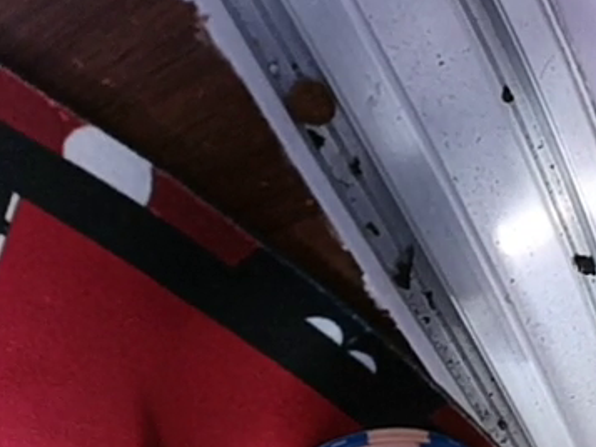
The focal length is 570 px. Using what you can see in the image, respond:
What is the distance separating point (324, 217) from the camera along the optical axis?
3.17 inches

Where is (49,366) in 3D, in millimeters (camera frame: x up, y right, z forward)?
(-25, -44, 91)

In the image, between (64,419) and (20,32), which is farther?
(64,419)

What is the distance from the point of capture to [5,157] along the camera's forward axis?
0.254 feet

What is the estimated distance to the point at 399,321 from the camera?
88mm

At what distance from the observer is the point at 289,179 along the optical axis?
0.258 feet

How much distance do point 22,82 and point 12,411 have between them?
61 millimetres

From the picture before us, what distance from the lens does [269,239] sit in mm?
82

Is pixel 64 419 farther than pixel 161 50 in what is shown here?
Yes

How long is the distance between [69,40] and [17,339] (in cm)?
5.1

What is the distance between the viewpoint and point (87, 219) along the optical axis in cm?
8.0

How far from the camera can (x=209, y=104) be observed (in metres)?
0.07

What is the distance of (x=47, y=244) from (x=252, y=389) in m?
0.04

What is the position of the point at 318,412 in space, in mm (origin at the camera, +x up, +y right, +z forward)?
(-32, 3, 92)

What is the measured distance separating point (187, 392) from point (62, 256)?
0.099 ft

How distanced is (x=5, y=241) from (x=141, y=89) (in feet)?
0.11

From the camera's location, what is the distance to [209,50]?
0.07 meters

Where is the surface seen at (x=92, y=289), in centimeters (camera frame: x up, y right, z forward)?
(-1.0, -3.2, 8.5)

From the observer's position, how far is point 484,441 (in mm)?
94

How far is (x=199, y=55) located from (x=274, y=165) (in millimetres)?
18
